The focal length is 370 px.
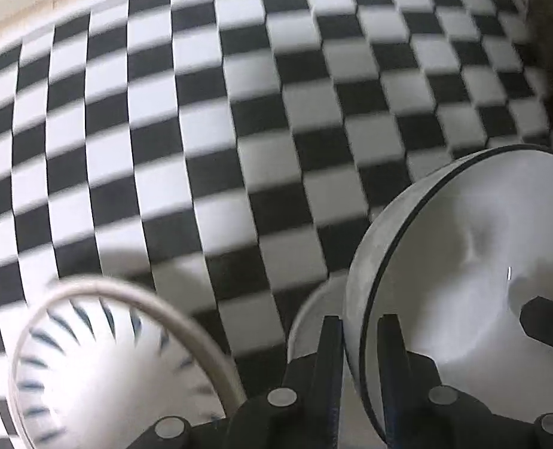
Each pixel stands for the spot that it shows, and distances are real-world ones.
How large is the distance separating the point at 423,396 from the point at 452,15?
1.252 ft

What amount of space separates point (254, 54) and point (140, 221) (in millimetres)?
167

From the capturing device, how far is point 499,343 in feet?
0.434

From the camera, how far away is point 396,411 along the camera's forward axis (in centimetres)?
6.9

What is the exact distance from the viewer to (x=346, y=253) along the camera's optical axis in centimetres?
27.4

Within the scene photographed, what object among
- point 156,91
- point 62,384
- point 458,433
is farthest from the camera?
point 156,91

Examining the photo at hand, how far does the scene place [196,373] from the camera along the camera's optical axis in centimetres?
22.4

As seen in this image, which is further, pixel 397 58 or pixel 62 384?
pixel 397 58

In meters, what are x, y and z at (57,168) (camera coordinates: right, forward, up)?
(-0.195, 0.276, 0.047)

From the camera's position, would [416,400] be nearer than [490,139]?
Yes

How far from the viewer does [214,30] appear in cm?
29.4

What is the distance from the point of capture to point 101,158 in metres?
0.278

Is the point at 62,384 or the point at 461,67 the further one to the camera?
the point at 461,67

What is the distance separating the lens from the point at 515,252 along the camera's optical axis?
127 mm

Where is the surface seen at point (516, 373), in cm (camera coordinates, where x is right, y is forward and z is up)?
(9.9, 12.1, -6.6)

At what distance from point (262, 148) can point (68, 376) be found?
0.239 metres

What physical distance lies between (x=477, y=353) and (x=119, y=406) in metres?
0.250

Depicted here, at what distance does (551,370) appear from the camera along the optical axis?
11.1 centimetres

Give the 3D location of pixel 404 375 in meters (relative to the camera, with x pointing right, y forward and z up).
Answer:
(0.030, 0.080, -0.037)

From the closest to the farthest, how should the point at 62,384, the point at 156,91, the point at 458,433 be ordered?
1. the point at 458,433
2. the point at 62,384
3. the point at 156,91

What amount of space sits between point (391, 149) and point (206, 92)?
162 mm

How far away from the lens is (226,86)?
28.8cm
